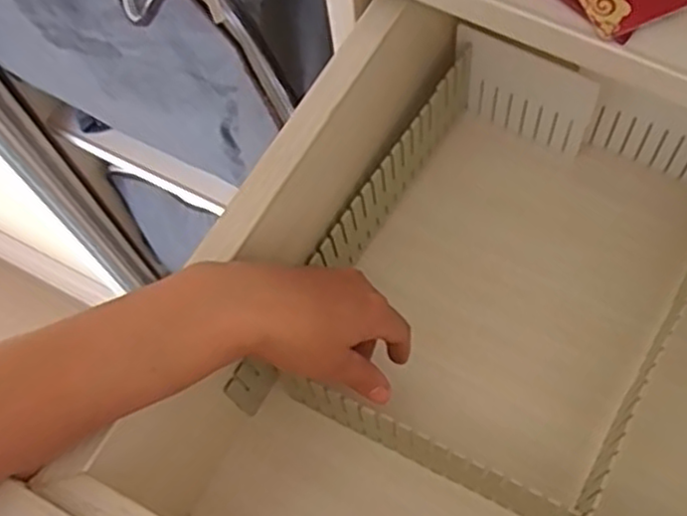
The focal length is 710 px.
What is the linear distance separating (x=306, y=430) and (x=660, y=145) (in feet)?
1.149

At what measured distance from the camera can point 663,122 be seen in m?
0.527

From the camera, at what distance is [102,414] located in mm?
329

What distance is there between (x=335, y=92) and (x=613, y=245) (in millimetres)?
262

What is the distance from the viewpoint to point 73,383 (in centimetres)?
31.5

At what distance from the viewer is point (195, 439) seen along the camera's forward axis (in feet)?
1.604

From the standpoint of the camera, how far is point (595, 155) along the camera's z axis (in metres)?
0.577

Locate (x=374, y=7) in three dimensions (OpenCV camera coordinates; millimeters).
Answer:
(21, -150, 455)

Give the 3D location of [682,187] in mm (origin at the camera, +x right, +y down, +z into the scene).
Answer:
(269, -55, 553)

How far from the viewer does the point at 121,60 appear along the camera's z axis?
0.688 meters

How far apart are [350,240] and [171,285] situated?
192 mm

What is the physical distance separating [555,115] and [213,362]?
1.138 ft

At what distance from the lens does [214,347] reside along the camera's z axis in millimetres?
337

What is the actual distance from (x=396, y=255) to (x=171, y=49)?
0.282m

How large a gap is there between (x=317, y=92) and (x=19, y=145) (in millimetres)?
576

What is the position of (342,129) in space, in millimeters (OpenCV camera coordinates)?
(1, -75, 443)

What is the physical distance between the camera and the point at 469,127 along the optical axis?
59.5 centimetres

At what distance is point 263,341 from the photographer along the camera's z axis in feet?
1.141
